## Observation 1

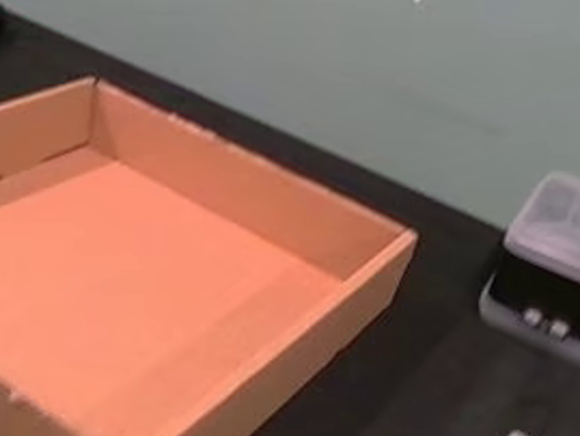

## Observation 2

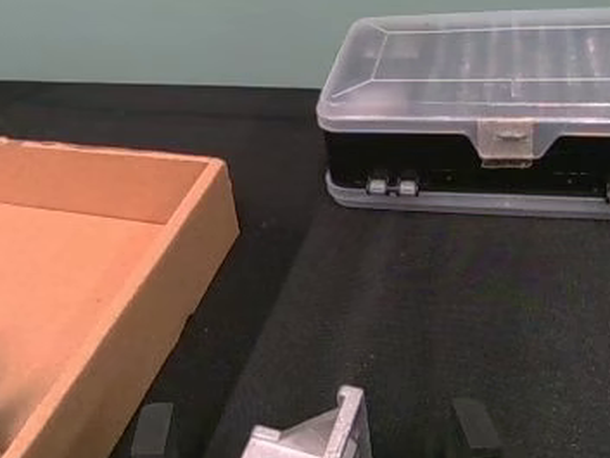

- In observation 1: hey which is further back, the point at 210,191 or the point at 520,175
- The point at 520,175
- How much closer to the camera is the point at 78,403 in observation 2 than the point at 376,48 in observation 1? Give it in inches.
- 24.1 in
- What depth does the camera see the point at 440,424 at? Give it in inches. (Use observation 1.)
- 13.7 in
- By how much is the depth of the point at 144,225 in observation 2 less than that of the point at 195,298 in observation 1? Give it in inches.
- 2.5 in
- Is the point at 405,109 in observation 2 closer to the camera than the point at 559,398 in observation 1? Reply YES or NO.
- YES
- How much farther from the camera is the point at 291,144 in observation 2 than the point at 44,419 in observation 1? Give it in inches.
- 4.4 in
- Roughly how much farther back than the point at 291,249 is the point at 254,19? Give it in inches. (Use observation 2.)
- 15.7 in
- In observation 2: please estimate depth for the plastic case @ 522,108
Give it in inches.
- 10.4 in
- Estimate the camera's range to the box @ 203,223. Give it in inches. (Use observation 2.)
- 10.5 in
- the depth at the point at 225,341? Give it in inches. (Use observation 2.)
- 10.2 in
